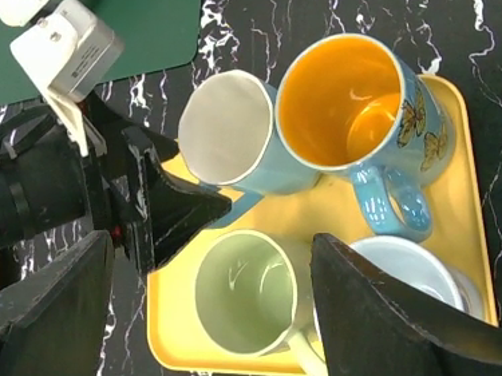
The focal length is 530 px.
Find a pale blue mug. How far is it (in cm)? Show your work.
Pixel: (230, 143)
Opposite edges: (210, 78), (263, 195)
Apparent size = √((263 - 210)² + (195 - 78)²) = 128 px
Real size ≈ 9.4 cm
Distance = focal length × real size / apparent size = 530 × 9.4 / 128 = 38.9 cm
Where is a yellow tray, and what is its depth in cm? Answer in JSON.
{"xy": [325, 209], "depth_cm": 43.0}
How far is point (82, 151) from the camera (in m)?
0.288
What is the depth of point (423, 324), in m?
0.082
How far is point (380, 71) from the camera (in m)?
0.356
